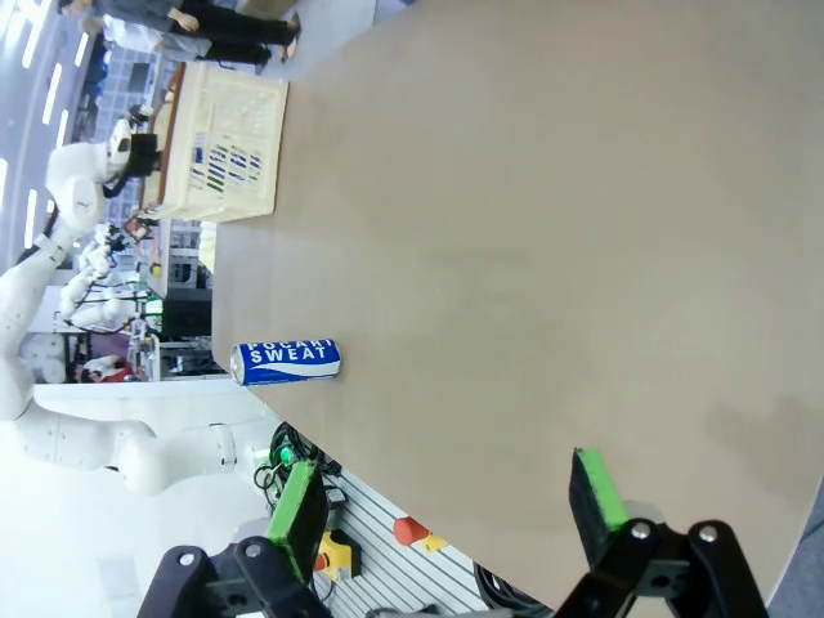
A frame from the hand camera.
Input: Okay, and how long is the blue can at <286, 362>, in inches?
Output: Estimated 5.0 in.
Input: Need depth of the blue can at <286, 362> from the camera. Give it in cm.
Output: The camera is 50.6 cm from the blue can at <286, 362>.
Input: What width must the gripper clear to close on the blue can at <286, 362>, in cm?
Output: My estimate is 4.5 cm.
